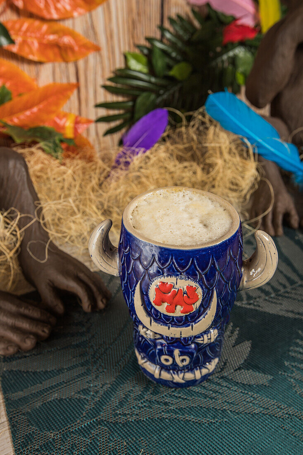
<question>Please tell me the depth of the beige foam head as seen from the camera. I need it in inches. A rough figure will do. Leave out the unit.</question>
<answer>17</answer>
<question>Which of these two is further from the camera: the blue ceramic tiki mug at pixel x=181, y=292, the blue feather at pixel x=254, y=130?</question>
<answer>blue feather</answer>
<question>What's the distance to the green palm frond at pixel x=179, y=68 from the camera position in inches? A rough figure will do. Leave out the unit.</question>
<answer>31</answer>
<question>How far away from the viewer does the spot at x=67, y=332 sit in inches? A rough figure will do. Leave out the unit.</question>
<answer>20</answer>
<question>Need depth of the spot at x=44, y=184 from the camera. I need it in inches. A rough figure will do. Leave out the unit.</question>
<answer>28</answer>
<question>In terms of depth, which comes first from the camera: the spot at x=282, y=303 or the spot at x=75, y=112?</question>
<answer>spot at x=282, y=303</answer>
